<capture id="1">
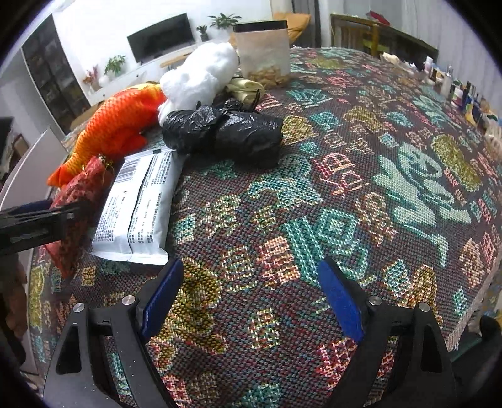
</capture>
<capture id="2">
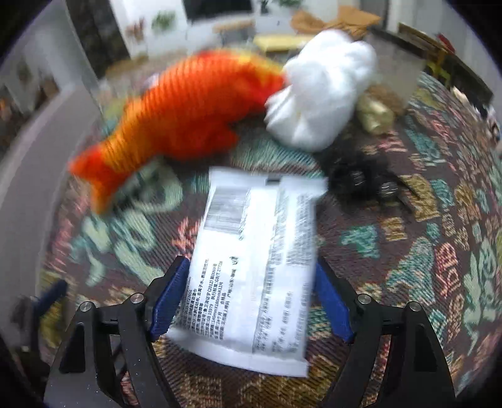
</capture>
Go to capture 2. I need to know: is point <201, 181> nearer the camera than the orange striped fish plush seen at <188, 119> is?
no
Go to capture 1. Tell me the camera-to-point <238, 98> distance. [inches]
8.2 inches
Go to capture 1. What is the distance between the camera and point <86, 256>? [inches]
5.2 inches
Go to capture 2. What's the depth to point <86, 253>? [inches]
5.9 inches
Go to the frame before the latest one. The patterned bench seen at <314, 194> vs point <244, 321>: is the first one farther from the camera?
yes
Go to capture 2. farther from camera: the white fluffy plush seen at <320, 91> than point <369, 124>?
no
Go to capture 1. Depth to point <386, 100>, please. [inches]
7.9 inches
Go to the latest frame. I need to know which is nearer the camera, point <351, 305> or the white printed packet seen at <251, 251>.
point <351, 305>
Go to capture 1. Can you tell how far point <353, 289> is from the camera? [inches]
2.8 inches
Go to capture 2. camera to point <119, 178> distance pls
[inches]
5.9 inches
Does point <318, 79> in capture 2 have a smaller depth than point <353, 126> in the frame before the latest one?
yes
